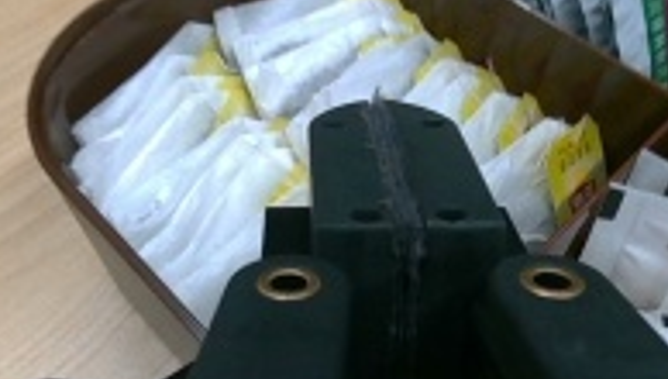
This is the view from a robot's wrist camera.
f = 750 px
Quick check: how far is the surface at x=25, y=208 from the yellow-edged sachets near x=287, y=98?
1. 94 mm 2. 22 mm 3. 45 mm 4. 11 mm

1

Length of the straight line joining the surface at x=590, y=222 and the surface at x=321, y=373?
1. 44 mm 2. 76 mm 3. 129 mm 4. 26 mm

3

Tell me how far into the scene the surface at x=476, y=118 sits, measured from the camera.
1. 127 mm 2. 206 mm

2

How much more remote from the camera is the surface at x=25, y=208 than the surface at x=156, y=280?
1. 84 mm 2. 39 mm 3. 57 mm 4. 123 mm

1

Which is further off, the surface at x=321, y=373 or the yellow-edged sachets near x=287, y=98?
1. the yellow-edged sachets near x=287, y=98 2. the surface at x=321, y=373

1

From where this photo was taken, how far away is the surface at x=556, y=284?
1. 81 mm 2. 156 mm

1

